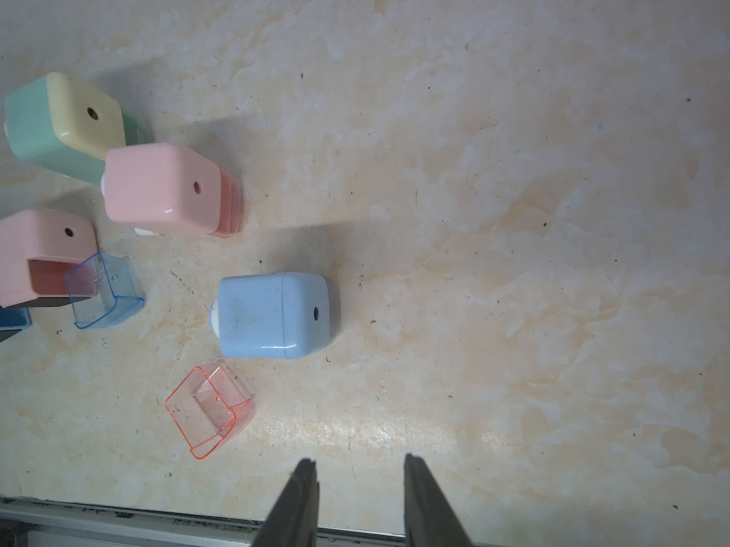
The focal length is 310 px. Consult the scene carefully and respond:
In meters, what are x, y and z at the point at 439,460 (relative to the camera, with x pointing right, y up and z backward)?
(0.061, -0.144, -0.245)

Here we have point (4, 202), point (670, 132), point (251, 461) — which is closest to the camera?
point (670, 132)

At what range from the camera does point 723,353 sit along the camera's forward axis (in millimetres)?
211

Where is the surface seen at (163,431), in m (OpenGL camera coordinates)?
(-0.202, -0.148, -0.297)

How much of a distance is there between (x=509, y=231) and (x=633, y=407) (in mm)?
148

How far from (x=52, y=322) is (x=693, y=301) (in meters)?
0.585

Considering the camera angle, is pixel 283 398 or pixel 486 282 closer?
pixel 486 282

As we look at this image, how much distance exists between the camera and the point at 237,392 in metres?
0.282

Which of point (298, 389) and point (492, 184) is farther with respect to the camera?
point (298, 389)

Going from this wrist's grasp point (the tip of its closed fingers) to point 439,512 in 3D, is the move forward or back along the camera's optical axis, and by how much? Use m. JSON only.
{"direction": "back", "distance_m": 0.025}

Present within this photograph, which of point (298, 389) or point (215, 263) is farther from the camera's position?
point (215, 263)

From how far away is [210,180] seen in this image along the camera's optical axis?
0.245 m

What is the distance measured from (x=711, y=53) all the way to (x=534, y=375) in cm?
24.1

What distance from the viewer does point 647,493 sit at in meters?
0.215

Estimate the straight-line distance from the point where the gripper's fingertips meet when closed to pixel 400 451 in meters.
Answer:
0.183

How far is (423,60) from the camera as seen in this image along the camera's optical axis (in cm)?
26.3

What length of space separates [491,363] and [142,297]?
33.6 centimetres

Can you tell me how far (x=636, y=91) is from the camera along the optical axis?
230 mm

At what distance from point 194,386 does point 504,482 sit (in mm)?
286

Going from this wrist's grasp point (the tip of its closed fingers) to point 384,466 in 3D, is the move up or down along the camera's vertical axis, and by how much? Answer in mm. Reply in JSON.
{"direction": "down", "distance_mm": 98}

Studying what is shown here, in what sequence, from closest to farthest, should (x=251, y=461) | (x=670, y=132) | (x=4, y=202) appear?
(x=670, y=132), (x=251, y=461), (x=4, y=202)

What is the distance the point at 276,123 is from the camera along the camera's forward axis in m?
0.286

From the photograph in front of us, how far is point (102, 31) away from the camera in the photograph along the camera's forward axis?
0.330 m

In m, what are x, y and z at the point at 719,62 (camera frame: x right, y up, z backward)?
(0.243, 0.135, -0.221)

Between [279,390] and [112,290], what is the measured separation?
176mm

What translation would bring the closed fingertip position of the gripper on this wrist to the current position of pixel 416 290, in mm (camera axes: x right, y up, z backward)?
(43, 42, -163)

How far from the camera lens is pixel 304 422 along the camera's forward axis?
0.883 feet
